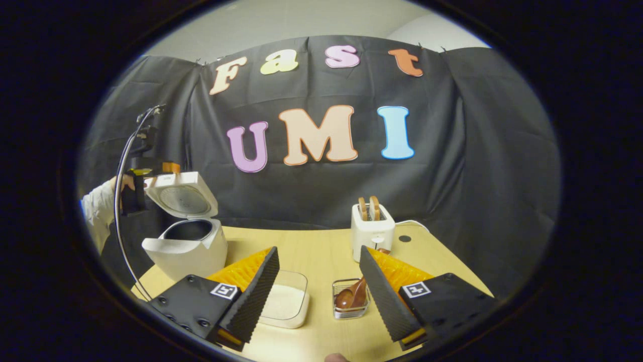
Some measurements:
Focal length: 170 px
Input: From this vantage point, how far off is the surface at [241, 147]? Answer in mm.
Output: 800 mm
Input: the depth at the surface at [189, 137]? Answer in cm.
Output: 73.7 cm
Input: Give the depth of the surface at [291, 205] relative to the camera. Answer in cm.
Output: 85.0 cm
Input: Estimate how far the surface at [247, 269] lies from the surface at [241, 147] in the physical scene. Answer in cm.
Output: 86.1 cm
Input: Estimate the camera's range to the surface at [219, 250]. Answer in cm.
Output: 40.5 cm
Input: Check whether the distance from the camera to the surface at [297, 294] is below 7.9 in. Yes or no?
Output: No
